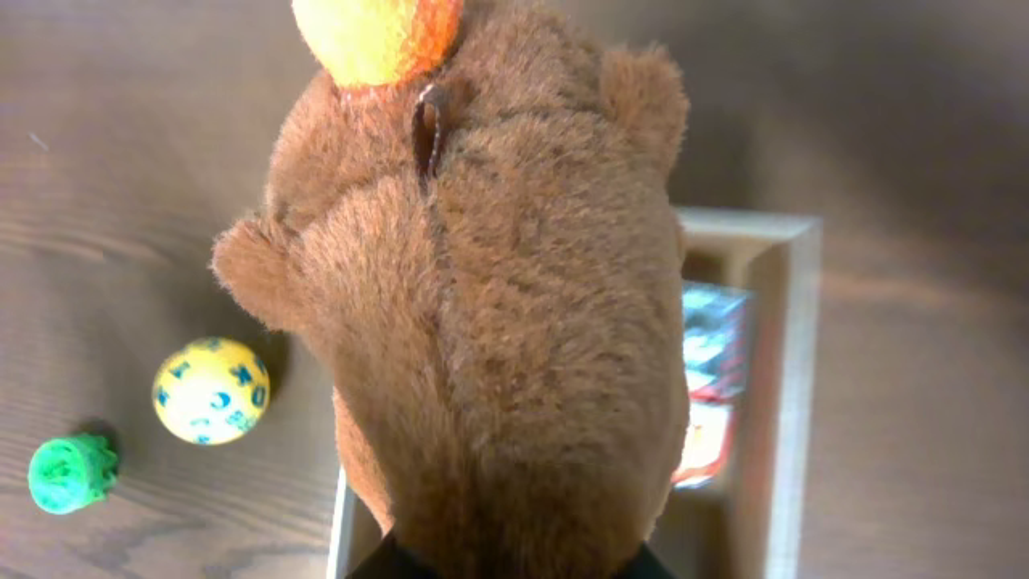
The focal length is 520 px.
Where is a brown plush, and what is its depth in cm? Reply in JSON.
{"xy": [470, 279], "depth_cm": 6.6}
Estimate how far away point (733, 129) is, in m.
0.311
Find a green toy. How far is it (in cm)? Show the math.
Position in the image: (73, 465)
Endpoints: (67, 438), (79, 509)
Size in the image = sqrt((79 - 67)**2 + (509 - 438)**2) = 72 px
True size ~ 5.1 cm
Distance = focal length * true size / size in the image = 520 * 5.1 / 72 = 36.8 cm
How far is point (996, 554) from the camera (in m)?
0.266
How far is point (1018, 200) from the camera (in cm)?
27.6
